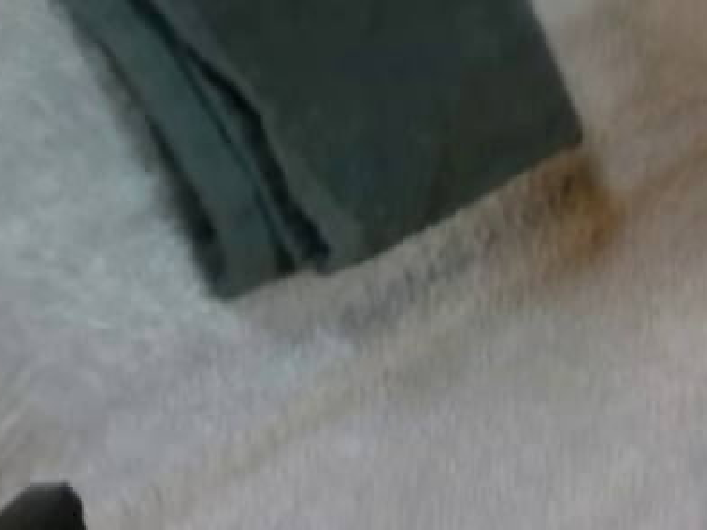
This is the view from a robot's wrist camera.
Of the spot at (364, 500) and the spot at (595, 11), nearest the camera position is the spot at (364, 500).
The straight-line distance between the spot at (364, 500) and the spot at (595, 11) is 0.202m.
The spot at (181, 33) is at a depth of 0.279m.
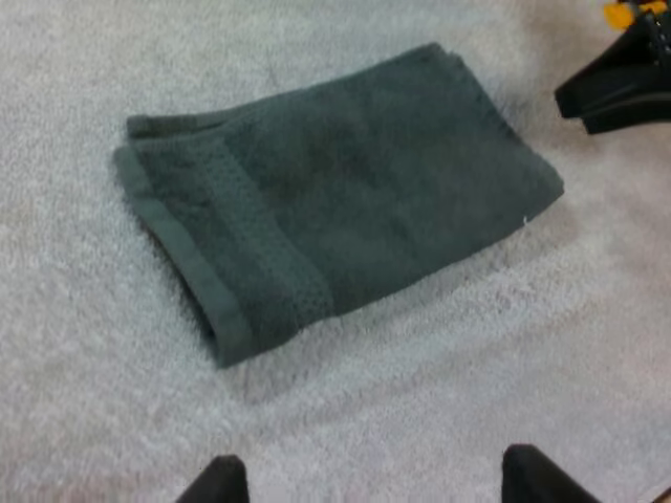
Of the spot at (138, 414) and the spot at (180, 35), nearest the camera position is the spot at (138, 414).
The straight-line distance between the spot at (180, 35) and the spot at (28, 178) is 0.117m.
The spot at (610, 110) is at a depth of 0.413m.
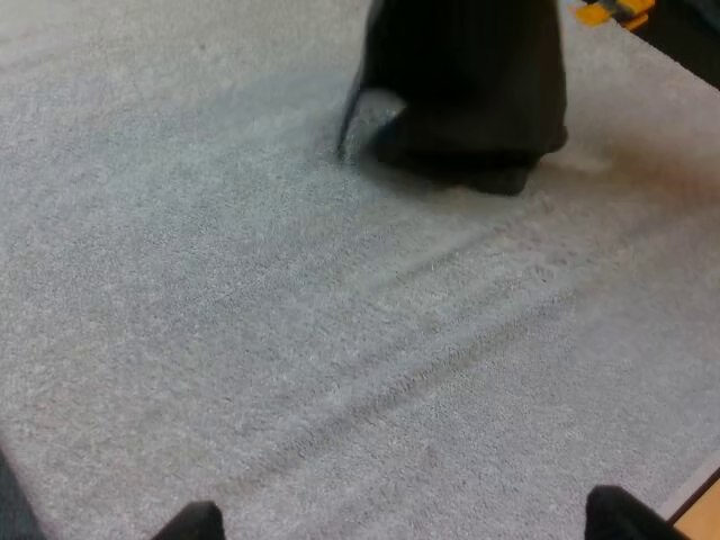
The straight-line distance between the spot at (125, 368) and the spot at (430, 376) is 0.163m.
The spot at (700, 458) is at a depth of 0.374m.
